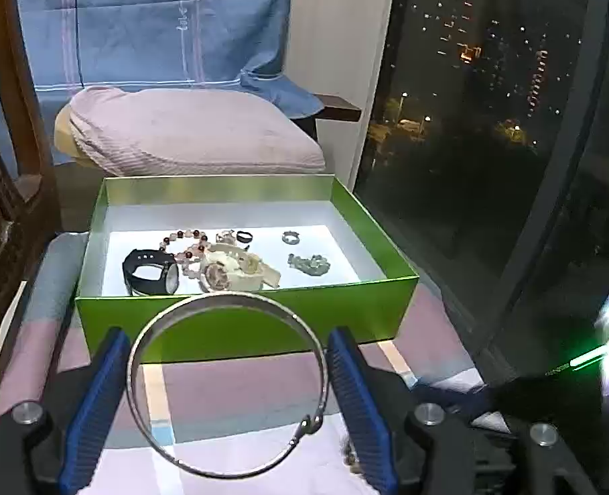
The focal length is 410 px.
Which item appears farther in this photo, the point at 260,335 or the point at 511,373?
the point at 511,373

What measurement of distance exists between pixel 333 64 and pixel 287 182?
89.2cm

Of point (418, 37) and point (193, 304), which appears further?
point (418, 37)

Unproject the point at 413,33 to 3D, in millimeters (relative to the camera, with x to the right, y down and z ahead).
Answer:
(372, -657, 1147)

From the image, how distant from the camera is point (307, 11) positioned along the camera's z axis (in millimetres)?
1086

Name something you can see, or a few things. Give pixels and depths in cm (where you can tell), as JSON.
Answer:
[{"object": "pale watch", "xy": [236, 271], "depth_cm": 37.8}, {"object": "green box", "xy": [245, 316]}, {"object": "black watch", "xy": [150, 271]}, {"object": "silver bangle", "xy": [226, 386]}]

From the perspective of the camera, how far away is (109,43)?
2.902ft

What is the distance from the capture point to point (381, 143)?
138.5 cm

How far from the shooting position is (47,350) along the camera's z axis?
10.11 inches

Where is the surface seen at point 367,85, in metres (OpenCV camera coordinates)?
(0.227, -0.534, 1.298)

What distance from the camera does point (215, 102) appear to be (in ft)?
2.312

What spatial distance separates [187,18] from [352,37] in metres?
0.526

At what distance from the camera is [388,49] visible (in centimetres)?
124.4

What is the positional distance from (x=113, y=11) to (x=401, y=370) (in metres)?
1.041

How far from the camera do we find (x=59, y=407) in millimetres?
72

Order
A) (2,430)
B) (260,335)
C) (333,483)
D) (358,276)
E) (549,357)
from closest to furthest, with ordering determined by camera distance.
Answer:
(2,430)
(333,483)
(260,335)
(358,276)
(549,357)

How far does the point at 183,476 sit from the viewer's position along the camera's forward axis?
23.3cm

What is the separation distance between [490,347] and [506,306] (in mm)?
127
